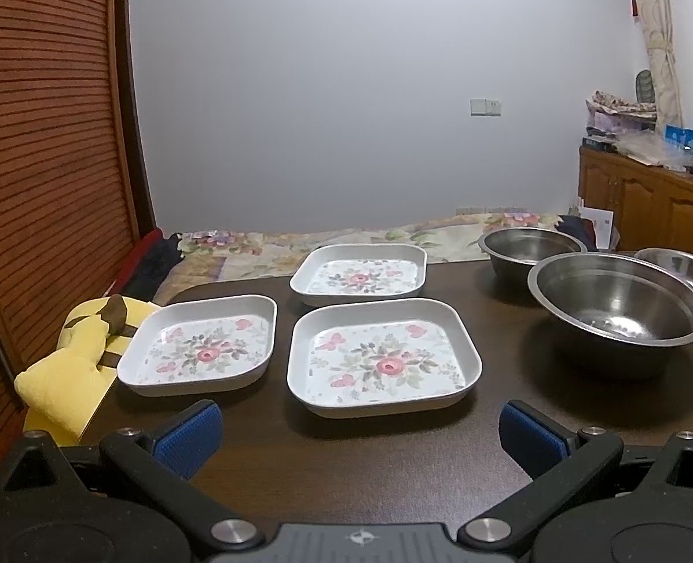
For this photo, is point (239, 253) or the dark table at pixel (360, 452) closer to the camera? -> The dark table at pixel (360, 452) is closest.
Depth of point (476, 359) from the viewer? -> 0.32 m or so.
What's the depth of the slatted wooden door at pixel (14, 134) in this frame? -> Somewhere near 0.69 m.
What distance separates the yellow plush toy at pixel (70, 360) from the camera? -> 0.50 m, roughly.
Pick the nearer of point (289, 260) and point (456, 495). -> Point (456, 495).
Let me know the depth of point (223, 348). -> I'd say 0.41 m.
